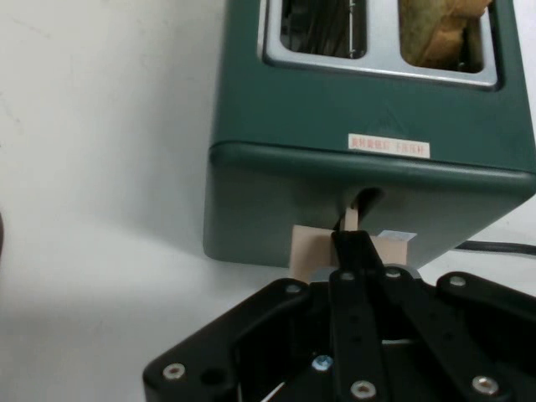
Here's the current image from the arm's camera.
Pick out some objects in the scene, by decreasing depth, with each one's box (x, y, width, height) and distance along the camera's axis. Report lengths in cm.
bread slice: [399, 0, 93, 69], 21.8 cm
green toaster: [204, 0, 332, 268], 18.6 cm

